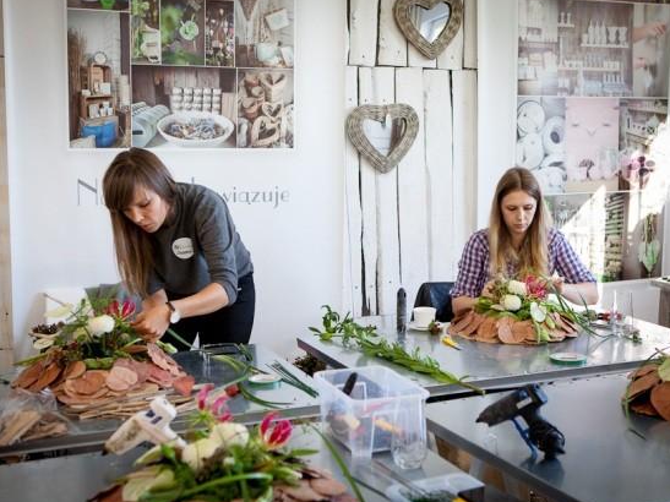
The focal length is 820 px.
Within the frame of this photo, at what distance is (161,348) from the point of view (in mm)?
2623

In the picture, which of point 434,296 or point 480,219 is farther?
point 480,219

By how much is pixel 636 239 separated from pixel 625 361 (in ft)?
9.68

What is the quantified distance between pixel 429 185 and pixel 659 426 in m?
2.93

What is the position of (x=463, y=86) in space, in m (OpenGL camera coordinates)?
(0.77, 0.99, -4.91)

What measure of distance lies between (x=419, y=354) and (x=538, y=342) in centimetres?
49

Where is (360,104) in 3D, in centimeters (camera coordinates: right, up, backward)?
(15, 84, -467)

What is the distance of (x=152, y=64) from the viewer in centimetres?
420

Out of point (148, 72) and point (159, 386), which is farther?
point (148, 72)

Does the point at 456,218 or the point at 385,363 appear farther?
the point at 456,218

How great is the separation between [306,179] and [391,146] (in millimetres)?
547

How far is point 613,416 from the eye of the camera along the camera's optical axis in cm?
216

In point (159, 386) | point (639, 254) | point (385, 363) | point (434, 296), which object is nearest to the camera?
point (159, 386)

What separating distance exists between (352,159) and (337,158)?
0.08 metres

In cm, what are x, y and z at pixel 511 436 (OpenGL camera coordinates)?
(43, -45, -199)

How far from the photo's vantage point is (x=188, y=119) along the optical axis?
430 cm

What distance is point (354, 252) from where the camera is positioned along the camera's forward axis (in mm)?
4758

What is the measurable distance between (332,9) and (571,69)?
1.67m

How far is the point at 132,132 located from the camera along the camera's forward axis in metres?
4.20

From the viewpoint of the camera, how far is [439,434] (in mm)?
2099

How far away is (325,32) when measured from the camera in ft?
15.0

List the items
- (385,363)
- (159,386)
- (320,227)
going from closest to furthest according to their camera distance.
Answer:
(159,386) < (385,363) < (320,227)

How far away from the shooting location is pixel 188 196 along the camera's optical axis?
9.96ft
